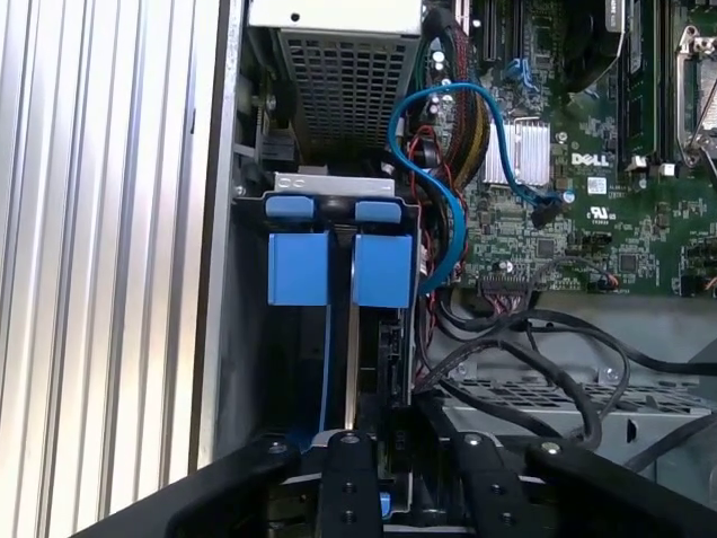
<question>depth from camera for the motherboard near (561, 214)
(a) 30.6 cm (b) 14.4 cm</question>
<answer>a</answer>
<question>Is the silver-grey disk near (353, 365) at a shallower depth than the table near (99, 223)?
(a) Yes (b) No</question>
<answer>a</answer>
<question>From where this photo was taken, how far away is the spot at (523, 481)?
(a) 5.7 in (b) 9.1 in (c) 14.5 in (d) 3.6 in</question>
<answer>d</answer>
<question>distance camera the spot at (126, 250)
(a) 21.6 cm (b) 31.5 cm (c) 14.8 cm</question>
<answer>b</answer>
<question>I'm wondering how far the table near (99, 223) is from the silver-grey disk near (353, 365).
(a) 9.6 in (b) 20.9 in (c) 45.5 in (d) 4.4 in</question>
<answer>a</answer>
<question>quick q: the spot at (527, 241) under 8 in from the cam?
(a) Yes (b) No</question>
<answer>b</answer>
